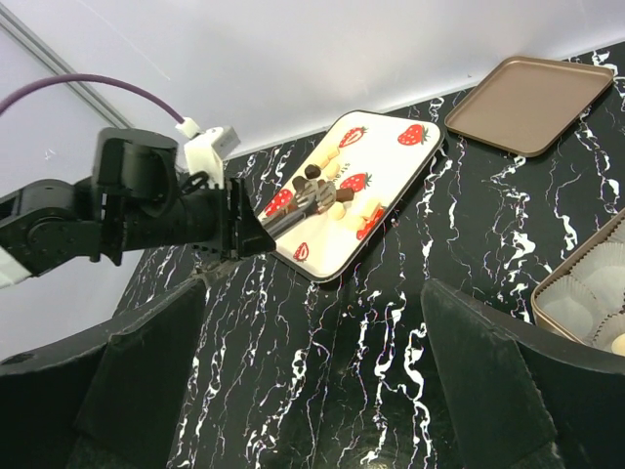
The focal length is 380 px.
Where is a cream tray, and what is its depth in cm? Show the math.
Position in the image: (395, 166)
Edge pixels: (286, 262), (404, 118)
Apparent size = sqrt((404 - 286)**2 + (262 - 118)**2) = 186 px
Physical size ~ 35.7 cm
Depth = focal length * physical size / apparent size = 380 * 35.7 / 186 = 72.9 cm
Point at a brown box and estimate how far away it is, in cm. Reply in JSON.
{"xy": [578, 265], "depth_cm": 42.1}
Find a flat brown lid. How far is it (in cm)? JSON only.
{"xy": [537, 103], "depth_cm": 60.5}
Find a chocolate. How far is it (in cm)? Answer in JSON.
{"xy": [312, 173], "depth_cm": 77.0}
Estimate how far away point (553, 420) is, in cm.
6.8
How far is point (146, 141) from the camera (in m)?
0.355
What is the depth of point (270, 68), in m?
0.789
